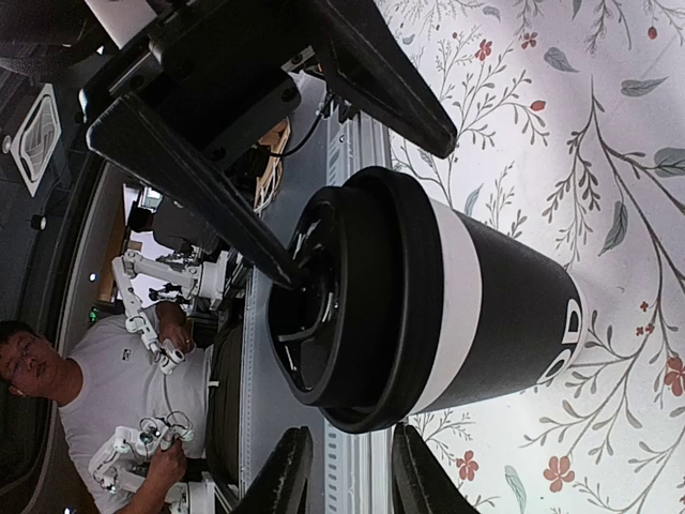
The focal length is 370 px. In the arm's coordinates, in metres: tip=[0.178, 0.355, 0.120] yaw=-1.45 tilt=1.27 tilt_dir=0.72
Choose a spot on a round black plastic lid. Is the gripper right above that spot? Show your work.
Round black plastic lid: at (364, 289)
Where the gripper would land: (560, 411)
Gap right in the picture ≈ 0.029 m (measured parallel to the ground, though from here the point appears left of the landing spot)
Gap up in the picture ≈ 0.035 m
Picture right, in the arm's axes = (cos(yaw), sin(yaw)) = (cos(-1.45), sin(-1.45)) = (0.121, -0.993)
Picture up, in the arm's axes = (-sin(yaw), cos(yaw)) = (0.993, 0.121)
Move = gap right × picture right + gap up × picture up = 0.029 × (0.121, -0.993) + 0.035 × (0.993, 0.121) = (0.038, -0.025) m
New position = tip + move = (0.178, 0.355) + (0.038, -0.025) = (0.216, 0.330) m
Distance to move = √(0.038² + (-0.025)²) = 0.045 m
Lined up (within 0.02 m)? 0.045 ≥ 0.02, so no
